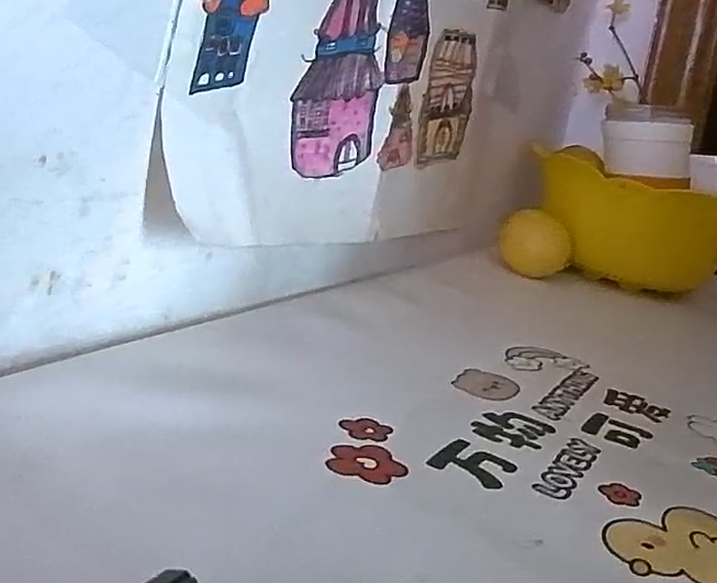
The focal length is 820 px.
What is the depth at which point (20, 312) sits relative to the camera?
323 millimetres

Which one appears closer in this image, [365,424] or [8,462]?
[8,462]

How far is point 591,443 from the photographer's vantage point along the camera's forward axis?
0.36 metres

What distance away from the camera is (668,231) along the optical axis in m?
0.65

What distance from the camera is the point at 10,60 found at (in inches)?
11.15

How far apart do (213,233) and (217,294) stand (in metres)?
0.07

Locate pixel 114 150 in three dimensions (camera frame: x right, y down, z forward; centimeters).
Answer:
(-10.8, -6.3, 34.5)

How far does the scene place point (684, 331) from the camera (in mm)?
598

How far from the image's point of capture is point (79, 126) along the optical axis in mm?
324

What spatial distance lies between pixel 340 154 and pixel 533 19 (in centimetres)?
30.3

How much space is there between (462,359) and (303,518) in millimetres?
204

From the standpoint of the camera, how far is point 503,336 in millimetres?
501

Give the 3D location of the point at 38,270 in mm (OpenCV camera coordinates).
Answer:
(-135, -11, 327)

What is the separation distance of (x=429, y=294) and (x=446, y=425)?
0.675ft

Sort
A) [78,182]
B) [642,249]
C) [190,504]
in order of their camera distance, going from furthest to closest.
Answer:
[642,249] > [78,182] > [190,504]

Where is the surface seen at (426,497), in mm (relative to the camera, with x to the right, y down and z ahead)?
(25, 76, 293)

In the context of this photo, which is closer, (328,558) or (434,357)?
(328,558)

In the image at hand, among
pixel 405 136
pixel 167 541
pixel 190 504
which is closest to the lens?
pixel 167 541

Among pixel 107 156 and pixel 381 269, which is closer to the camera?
pixel 107 156

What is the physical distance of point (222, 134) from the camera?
39.4cm

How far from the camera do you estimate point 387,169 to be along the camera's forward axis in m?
0.53

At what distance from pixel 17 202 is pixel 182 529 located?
0.15m

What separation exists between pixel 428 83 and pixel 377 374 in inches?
9.53
